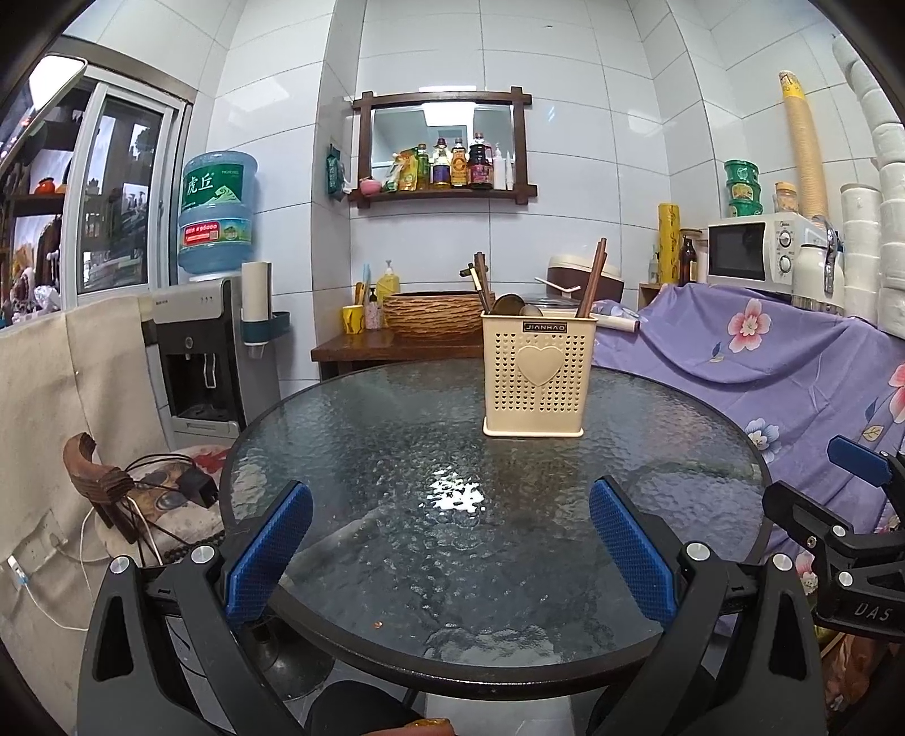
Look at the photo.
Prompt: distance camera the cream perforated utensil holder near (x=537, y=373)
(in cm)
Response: Maybe 41.4 centimetres.

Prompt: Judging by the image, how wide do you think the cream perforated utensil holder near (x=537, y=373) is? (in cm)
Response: 13.1 centimetres or so.

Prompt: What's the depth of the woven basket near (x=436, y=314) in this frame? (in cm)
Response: It's 102.4 centimetres away.

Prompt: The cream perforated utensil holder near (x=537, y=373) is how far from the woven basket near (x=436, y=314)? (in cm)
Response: The distance is about 65.6 centimetres.

